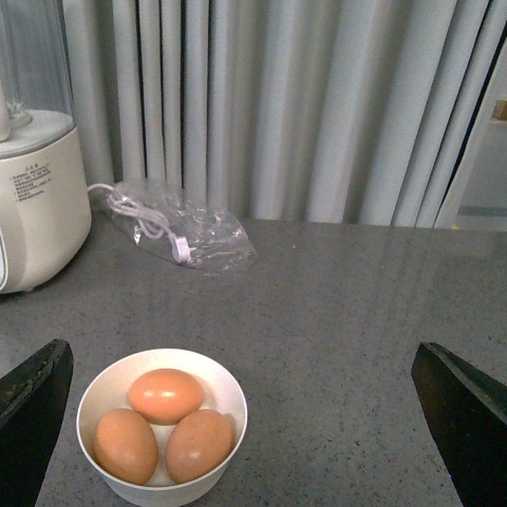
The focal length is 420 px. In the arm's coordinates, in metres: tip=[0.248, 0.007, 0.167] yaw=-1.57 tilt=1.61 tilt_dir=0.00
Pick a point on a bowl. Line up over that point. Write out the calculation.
Bowl: at (227, 386)
Spot straight below the gripper: below the image
Offset right in the image ≈ 0.009 m
Offset up in the image ≈ 0.161 m
Image right, in the arm's axes = (cos(yaw), sin(yaw)) = (cos(-1.57), sin(-1.57)) = (0.001, -1.000)
Image up, in the arm's axes = (-sin(yaw), cos(yaw)) = (1.000, 0.001)
Move = offset right * image right + offset up * image up = 0.009 * (0.001, -1.000) + 0.161 * (1.000, 0.001) = (0.161, -0.009) m
New position = tip + move = (0.248, 0.007) + (0.161, -0.009) = (0.409, -0.002) m
Length of the move = sqrt(0.161^2 + (-0.009)^2) = 0.161 m
Lined up already (within 0.02 m)? 0.161 >= 0.02, so no
